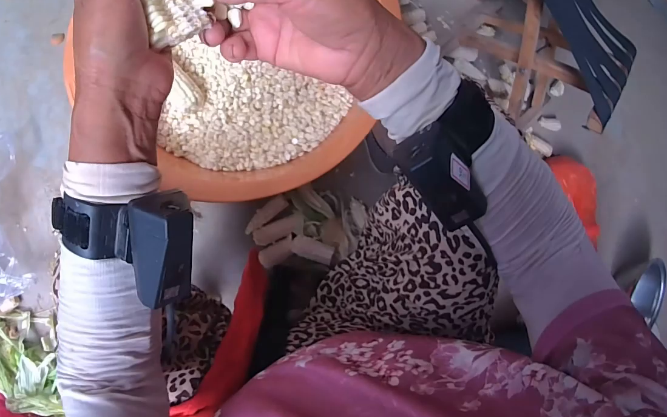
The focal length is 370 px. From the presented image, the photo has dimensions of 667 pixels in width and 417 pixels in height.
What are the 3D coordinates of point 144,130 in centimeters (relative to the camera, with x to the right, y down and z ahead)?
(-10.8, -4.5, 19.2)

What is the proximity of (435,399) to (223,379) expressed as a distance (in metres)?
0.205

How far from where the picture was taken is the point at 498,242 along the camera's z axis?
269mm

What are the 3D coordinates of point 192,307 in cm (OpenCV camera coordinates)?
(-14.1, 10.4, 35.6)

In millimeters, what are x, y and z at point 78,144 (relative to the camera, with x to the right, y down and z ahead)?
(-137, -33, 166)

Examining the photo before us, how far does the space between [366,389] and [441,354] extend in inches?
2.64

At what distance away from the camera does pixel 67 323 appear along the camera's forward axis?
0.192 metres

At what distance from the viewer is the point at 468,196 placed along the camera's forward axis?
0.213 meters

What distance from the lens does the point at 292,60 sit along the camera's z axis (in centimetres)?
22.1

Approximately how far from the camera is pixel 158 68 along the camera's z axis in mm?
186

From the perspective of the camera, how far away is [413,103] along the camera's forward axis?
217 millimetres

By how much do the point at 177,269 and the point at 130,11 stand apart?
144 millimetres

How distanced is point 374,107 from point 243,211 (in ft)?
1.669

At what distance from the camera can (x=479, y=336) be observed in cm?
38.4

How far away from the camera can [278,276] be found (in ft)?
2.140

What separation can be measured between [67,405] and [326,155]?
1.518 feet

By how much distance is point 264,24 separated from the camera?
21.8 cm

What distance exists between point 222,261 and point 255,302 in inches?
11.11
